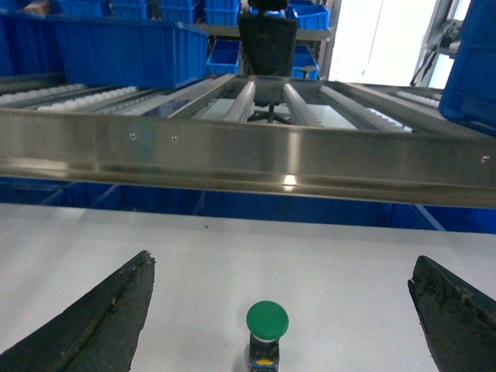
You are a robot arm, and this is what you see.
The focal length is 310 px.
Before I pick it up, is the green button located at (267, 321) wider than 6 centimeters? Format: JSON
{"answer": false}

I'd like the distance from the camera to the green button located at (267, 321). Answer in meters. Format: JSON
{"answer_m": 0.275}

